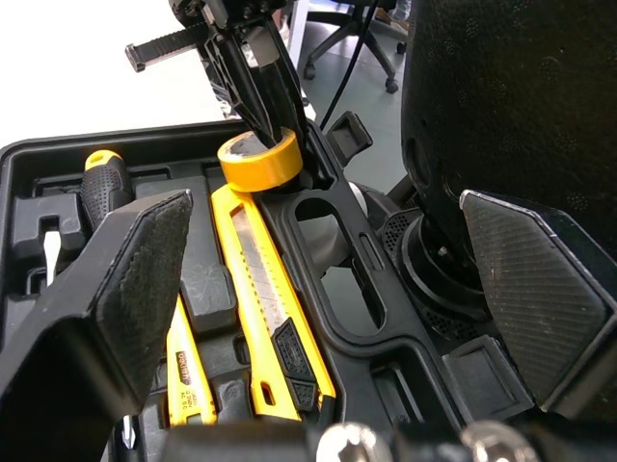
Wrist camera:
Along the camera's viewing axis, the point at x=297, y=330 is 7 inches out.
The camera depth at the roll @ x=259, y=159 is 8 inches.
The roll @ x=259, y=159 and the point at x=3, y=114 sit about 8 inches from each other.
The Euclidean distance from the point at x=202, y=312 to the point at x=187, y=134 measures 5 inches.
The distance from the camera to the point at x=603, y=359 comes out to 2 inches.
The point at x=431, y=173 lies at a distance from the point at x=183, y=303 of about 6 inches.
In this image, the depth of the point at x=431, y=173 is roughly 9 inches.
